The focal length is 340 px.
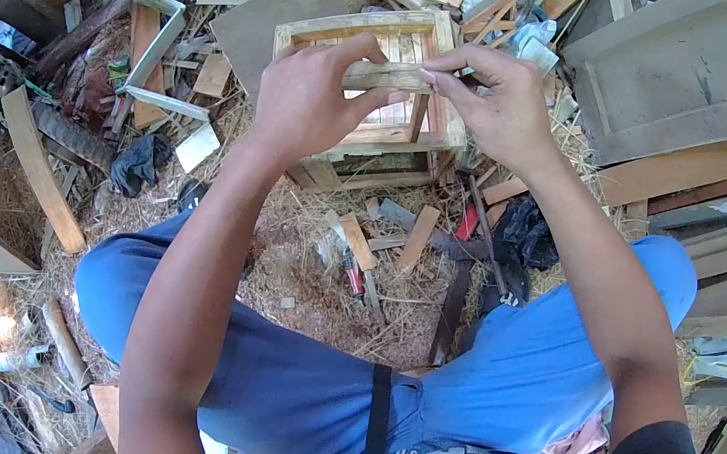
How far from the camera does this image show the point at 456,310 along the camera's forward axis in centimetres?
70.2

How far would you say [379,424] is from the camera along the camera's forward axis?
365mm

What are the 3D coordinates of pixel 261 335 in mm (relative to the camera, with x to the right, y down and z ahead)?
(-124, 126, 374)

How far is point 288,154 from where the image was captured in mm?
255

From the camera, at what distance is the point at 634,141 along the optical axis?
57.2cm

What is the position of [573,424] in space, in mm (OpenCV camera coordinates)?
(264, 251, 313)

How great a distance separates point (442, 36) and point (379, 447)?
593 millimetres

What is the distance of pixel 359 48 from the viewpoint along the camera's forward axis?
25.5cm

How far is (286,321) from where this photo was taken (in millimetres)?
753

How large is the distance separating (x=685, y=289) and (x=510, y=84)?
30.8cm

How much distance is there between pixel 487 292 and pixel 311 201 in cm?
43.4

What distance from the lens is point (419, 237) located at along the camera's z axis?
0.695 metres

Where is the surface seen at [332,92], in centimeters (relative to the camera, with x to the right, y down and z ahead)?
(-2.7, -10.8, 25.6)

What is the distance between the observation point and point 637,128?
556mm

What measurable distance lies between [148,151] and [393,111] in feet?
2.207

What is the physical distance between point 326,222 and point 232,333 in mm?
400

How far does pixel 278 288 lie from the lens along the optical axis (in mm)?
767

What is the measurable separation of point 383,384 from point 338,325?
336 millimetres
